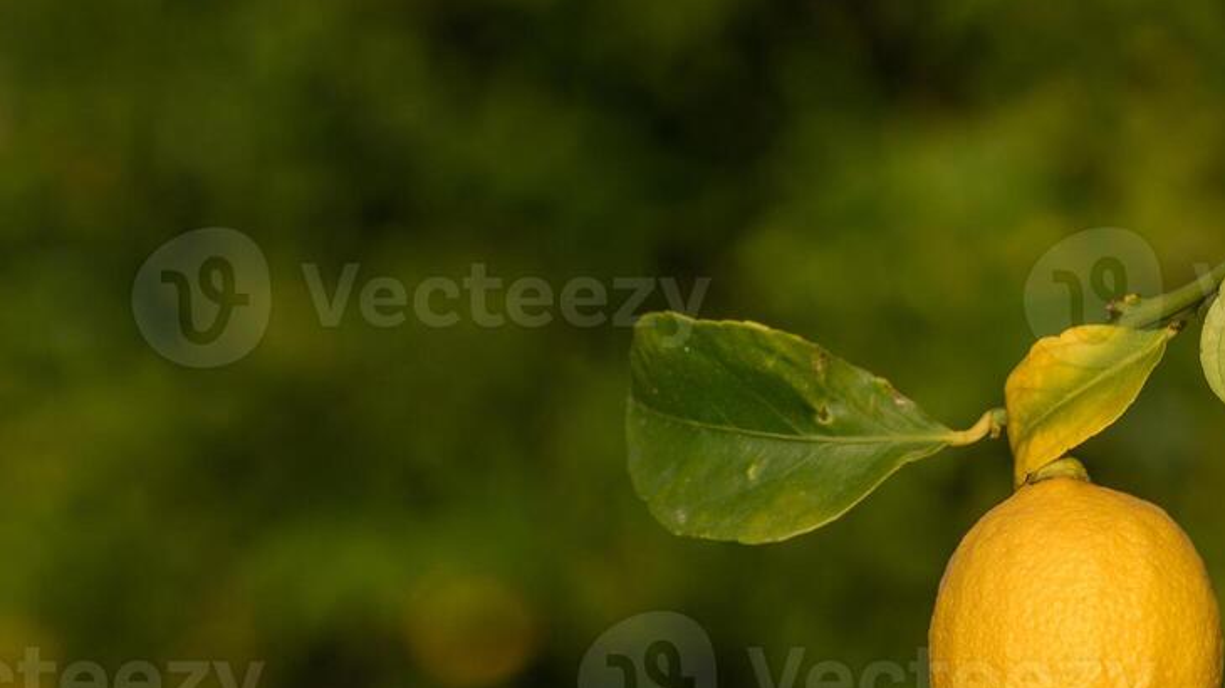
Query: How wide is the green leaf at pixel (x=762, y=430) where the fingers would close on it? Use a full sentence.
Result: Side to side, the width of the green leaf at pixel (x=762, y=430) is about 1.8 in.
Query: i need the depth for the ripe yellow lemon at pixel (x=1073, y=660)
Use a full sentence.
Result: Relative to the camera, the ripe yellow lemon at pixel (x=1073, y=660) sits at a depth of 23.6 in.
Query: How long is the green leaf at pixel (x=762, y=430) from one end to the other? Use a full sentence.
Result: The estimated length of the green leaf at pixel (x=762, y=430) is 3.0 in.
